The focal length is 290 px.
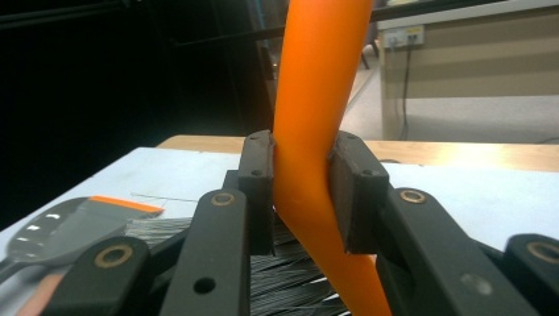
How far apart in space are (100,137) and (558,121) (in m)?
2.001

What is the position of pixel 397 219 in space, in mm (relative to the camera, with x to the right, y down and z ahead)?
(27, 14, 66)

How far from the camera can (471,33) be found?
3.919ft

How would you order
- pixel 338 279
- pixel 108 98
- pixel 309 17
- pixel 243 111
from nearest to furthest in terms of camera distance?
pixel 309 17 < pixel 338 279 < pixel 108 98 < pixel 243 111

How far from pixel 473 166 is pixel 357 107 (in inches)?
82.46

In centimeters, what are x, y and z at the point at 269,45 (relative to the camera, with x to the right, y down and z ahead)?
(-5.0, -60.2, 153.2)

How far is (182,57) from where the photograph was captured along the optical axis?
1420mm

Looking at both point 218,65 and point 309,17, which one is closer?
point 309,17

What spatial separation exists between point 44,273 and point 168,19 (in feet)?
4.283

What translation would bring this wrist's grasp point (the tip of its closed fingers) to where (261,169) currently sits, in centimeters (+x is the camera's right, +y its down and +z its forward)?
(-1.3, -0.3, -3.5)

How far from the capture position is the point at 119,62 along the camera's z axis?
1.284 m

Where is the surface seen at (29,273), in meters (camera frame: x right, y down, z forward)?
(-0.317, 0.147, 0.362)

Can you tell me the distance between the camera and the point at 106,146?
1.256 metres

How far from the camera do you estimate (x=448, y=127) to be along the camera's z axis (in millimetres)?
1440

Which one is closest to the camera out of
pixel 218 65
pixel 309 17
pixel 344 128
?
pixel 309 17

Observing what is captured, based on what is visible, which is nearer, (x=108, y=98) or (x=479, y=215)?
(x=479, y=215)

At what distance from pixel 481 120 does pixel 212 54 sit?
1363 mm

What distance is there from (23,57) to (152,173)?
2.771ft

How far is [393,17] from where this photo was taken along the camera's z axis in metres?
1.206

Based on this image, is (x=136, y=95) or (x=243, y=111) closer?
(x=136, y=95)

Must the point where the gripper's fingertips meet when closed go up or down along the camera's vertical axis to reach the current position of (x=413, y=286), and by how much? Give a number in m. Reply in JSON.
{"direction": "down", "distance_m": 0.023}

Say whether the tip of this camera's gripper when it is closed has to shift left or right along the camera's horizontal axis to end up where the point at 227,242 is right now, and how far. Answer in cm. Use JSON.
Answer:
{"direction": "left", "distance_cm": 1.9}

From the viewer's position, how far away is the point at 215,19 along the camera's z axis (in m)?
1.394

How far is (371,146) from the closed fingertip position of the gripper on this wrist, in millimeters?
411

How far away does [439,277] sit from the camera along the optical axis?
4.9 cm

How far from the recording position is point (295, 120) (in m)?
0.089

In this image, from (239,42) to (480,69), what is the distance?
3.653ft
